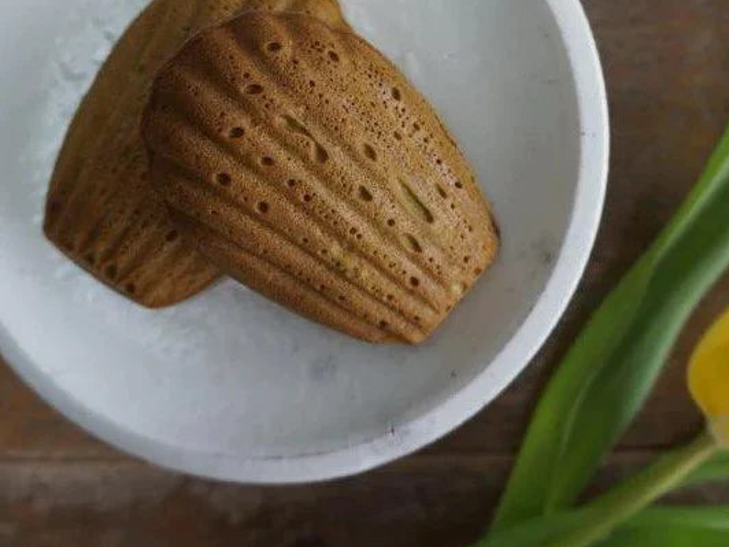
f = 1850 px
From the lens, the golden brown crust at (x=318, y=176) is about 406 millimeters away.
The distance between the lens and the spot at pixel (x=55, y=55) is 456 millimeters.
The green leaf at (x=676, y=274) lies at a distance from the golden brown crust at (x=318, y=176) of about 91 millimeters.
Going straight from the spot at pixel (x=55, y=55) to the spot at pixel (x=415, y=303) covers 111 millimeters.
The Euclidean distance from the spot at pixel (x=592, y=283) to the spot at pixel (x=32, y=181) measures 144 millimeters.
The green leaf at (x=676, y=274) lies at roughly 437 millimeters from the camera.
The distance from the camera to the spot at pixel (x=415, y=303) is 424 millimeters.
